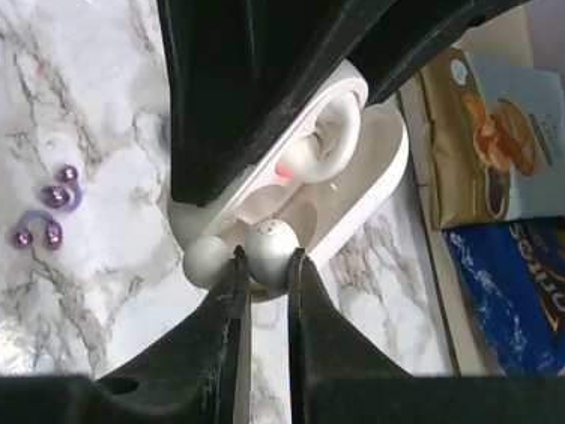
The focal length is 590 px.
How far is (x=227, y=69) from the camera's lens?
14.1 centimetres

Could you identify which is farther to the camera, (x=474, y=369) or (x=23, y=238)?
(x=474, y=369)

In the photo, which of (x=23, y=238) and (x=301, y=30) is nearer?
(x=301, y=30)

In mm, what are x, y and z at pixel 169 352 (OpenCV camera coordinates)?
(-16, 20, 87)

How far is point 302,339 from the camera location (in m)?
0.091

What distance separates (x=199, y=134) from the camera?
0.477ft

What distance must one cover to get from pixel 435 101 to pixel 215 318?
497mm

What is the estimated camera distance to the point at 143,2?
432 millimetres

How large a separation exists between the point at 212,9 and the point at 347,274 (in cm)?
41.0

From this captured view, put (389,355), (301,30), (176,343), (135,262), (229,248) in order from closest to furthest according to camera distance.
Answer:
(176,343), (301,30), (229,248), (135,262), (389,355)

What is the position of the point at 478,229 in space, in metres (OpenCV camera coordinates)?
(0.194, 0.017, 0.580)

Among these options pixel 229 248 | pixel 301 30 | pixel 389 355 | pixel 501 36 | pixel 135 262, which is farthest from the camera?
pixel 501 36

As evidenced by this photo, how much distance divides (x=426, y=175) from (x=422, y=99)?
7.3 centimetres

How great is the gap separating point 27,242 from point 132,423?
1.167 ft

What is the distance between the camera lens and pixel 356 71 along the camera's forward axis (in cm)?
14.6

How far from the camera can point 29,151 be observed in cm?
37.4

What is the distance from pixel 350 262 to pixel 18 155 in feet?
0.957

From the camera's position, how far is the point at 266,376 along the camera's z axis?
0.250 feet

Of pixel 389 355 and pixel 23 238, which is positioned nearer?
pixel 23 238

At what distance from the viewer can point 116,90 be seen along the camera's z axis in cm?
41.2

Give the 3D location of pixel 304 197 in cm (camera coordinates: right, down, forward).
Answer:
(0.6, -0.4, 15.7)

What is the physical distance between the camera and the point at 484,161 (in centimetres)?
57.1

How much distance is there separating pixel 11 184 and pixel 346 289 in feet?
0.954
